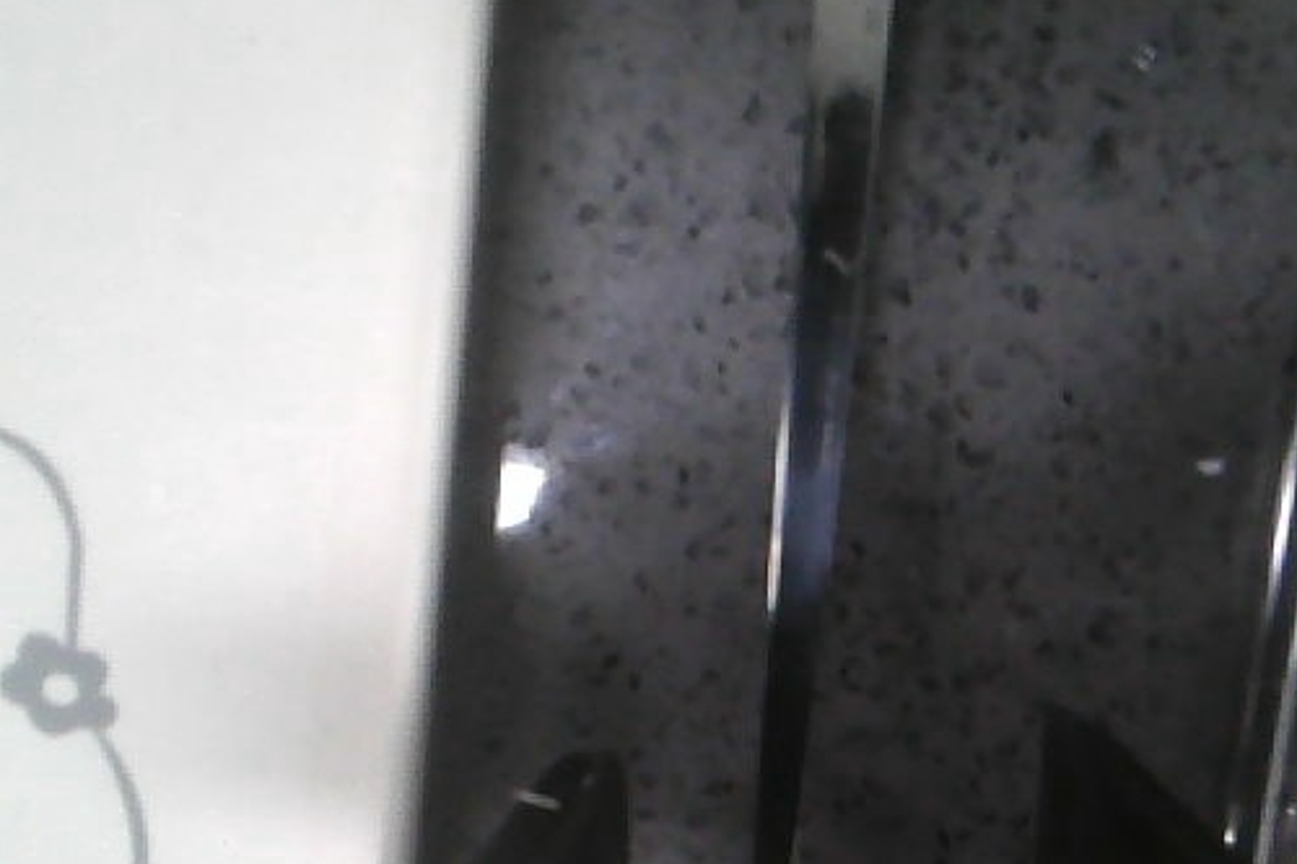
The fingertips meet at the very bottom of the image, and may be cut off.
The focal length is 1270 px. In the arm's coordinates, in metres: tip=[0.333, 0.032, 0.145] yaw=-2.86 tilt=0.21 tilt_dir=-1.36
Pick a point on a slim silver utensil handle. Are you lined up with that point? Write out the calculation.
Slim silver utensil handle: at (844, 115)
Spot straight below the gripper: (842, 734)
Gap right in the image: about 0.002 m
Gap up in the image: about 0.068 m
Image right, in the arm's axes = (cos(yaw), sin(yaw)) = (cos(-2.86), sin(-2.86)) = (-0.961, -0.278)
Image up, in the arm's axes = (-sin(yaw), cos(yaw)) = (0.278, -0.961)
Move = gap right * image right + gap up * image up = 0.002 * (-0.961, -0.278) + 0.068 * (0.278, -0.961) = (0.017, -0.066) m
Goal = tip + move = (0.333, 0.032) + (0.017, -0.066) = (0.350, -0.034) m
Length of the move = sqrt(0.017^2 + (-0.066)^2) = 0.068 m
Lined up (within 0.02 m)? 0.068 >= 0.02, so no
